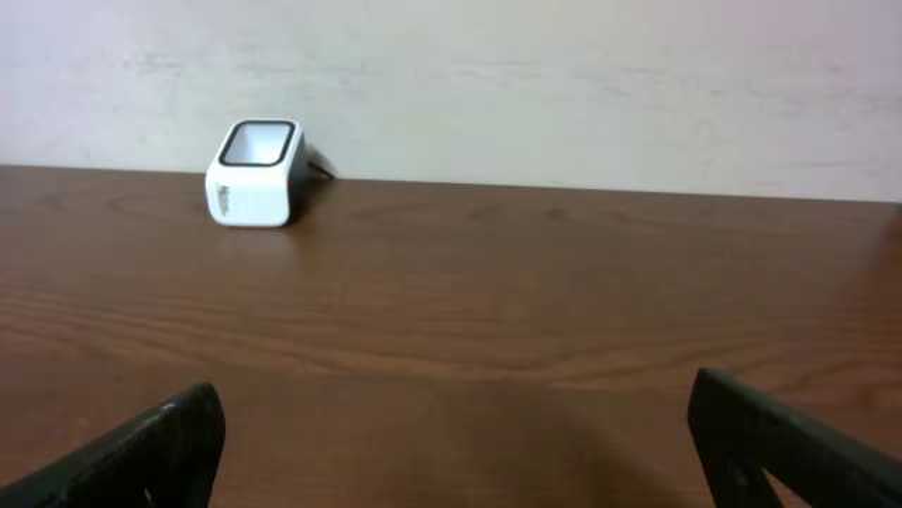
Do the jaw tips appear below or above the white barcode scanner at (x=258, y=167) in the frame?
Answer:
below
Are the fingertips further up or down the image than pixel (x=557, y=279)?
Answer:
down
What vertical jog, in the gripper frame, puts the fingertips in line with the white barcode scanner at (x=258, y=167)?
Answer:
4.6 cm down
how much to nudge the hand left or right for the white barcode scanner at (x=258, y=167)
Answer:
20.0 cm to the left
